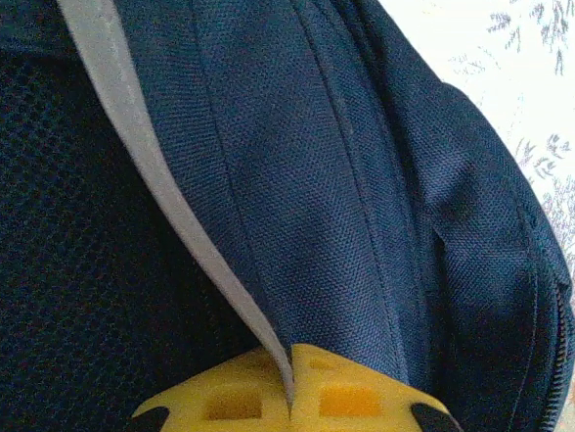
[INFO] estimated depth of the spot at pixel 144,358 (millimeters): 86
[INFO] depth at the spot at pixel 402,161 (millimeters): 123
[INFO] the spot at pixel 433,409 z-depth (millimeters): 61
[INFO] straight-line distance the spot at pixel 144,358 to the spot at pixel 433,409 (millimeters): 62
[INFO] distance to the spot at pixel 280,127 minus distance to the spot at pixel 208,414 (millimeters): 31
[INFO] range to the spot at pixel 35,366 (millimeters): 77
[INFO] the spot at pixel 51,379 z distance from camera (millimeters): 78
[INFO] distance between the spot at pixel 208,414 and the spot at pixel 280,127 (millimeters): 67
